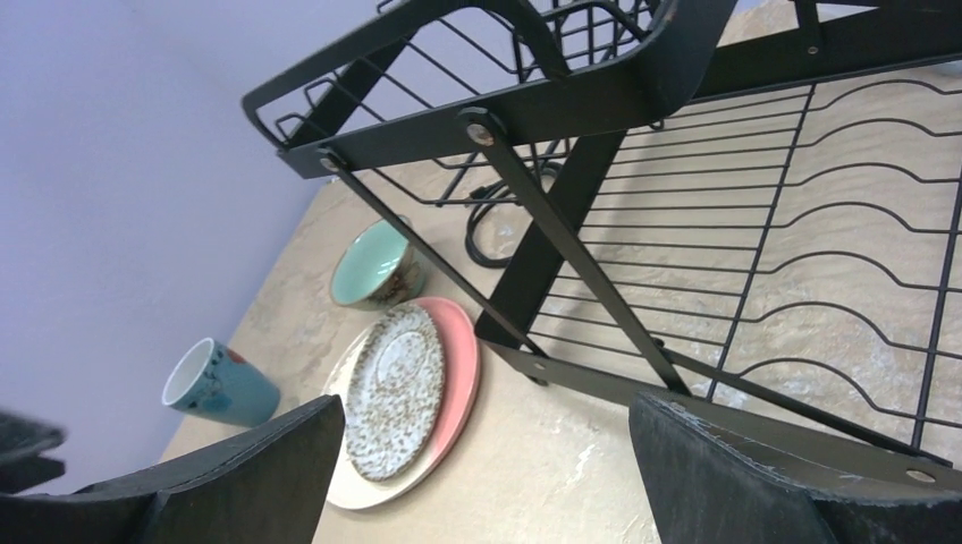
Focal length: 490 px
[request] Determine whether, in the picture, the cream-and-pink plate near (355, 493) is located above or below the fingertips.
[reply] below
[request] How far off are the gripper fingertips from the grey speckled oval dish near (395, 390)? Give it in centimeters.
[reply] 33.1
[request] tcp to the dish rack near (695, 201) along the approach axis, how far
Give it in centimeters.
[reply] 23.6
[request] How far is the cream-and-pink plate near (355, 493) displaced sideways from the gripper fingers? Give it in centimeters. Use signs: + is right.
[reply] -11.1
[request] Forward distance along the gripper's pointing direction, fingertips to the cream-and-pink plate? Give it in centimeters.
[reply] 10.5
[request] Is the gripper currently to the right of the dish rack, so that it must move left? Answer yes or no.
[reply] no
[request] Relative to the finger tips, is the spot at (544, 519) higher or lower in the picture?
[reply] lower
